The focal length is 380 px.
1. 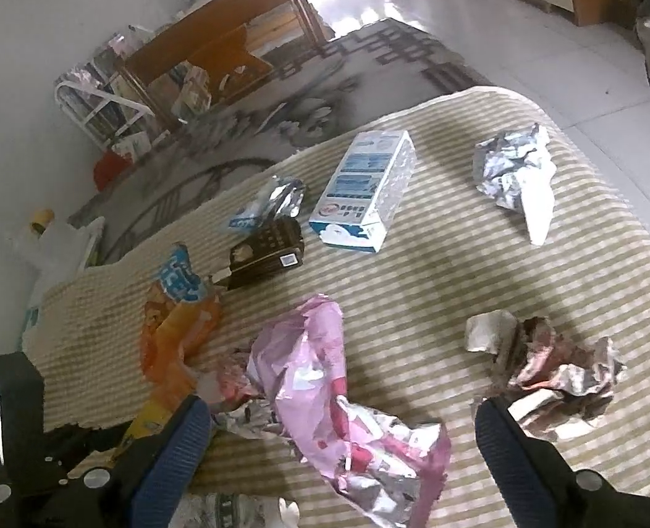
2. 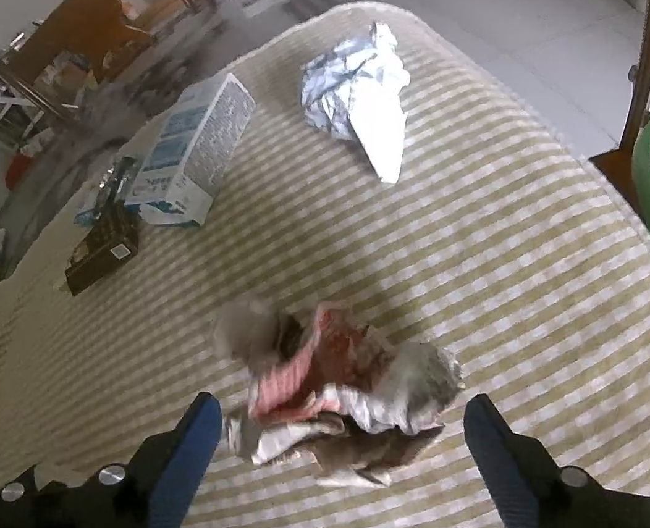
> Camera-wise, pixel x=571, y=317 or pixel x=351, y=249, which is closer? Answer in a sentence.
Measured from the camera, the closer of pixel x=571, y=317 and pixel x=351, y=249 is pixel x=571, y=317.
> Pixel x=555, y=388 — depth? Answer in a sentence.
The distance between the lens and pixel x=555, y=388 is 4.8 inches.
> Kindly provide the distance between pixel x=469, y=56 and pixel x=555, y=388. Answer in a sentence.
The straight-line distance between pixel x=469, y=56 and pixel x=555, y=388 is 57.5 inches.
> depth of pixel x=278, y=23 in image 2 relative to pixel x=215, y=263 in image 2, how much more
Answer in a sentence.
Seen from the camera, pixel x=278, y=23 in image 2 lies further off than pixel x=215, y=263 in image 2 by about 4.5 inches.
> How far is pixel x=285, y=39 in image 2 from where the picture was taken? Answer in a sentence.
Measured from the camera, pixel x=285, y=39 in image 2 is 12.0 inches away.
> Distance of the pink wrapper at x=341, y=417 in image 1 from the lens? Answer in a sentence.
Looking through the camera, the pink wrapper at x=341, y=417 in image 1 is about 7.0 inches away.
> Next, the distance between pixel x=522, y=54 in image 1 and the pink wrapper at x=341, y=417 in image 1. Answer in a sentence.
Pixel x=522, y=54 in image 1 and the pink wrapper at x=341, y=417 in image 1 sit about 85.7 inches from each other.
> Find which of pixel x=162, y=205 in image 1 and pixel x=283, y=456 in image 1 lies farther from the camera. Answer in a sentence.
Of pixel x=162, y=205 in image 1 and pixel x=283, y=456 in image 1, the more remote from the camera is pixel x=162, y=205 in image 1.
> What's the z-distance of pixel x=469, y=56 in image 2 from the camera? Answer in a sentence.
By my estimate, pixel x=469, y=56 in image 2 is 48.0 inches from the camera.
